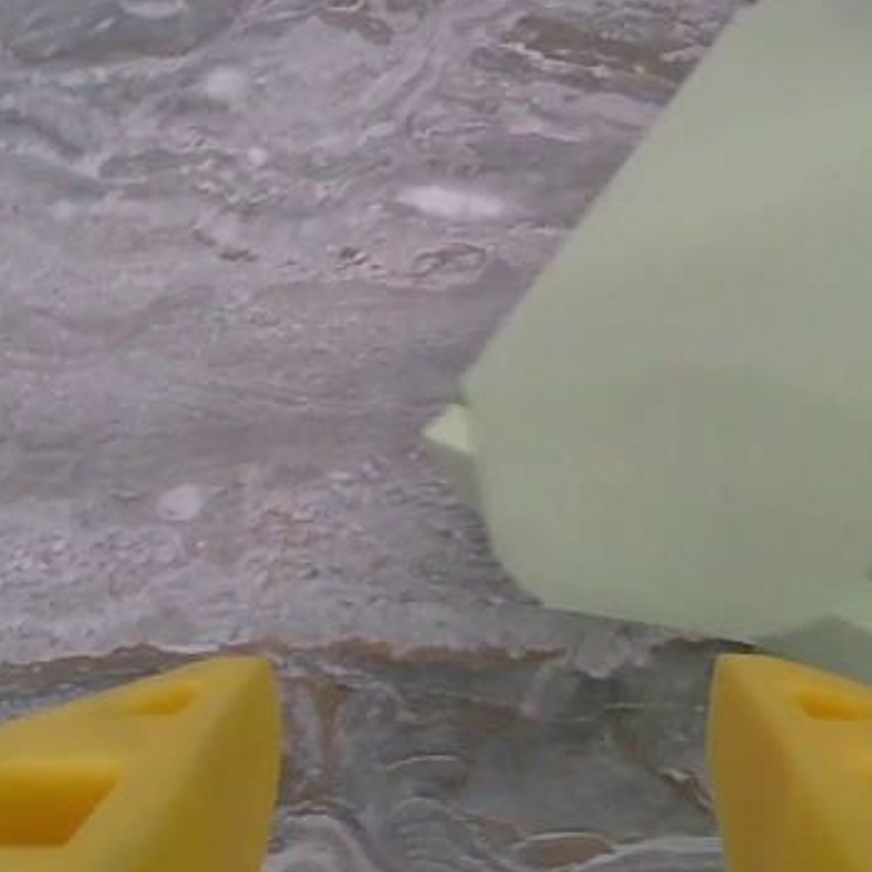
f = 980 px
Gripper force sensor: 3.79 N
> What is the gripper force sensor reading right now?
3.79 N
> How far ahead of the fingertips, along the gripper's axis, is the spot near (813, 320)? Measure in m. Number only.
0.054
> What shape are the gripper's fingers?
They are wedge-like, with blunt tips and openings cut into them.
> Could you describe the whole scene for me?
A gripper with two yellow fingers is over a grey, marble-patterned surface with swirling veins and some brown streaks. A large, smooth, pale green object fills much of the right side and runs out of the frame.
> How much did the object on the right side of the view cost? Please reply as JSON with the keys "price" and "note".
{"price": null, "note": "The price can't be told from the photo."}
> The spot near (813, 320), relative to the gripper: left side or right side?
right
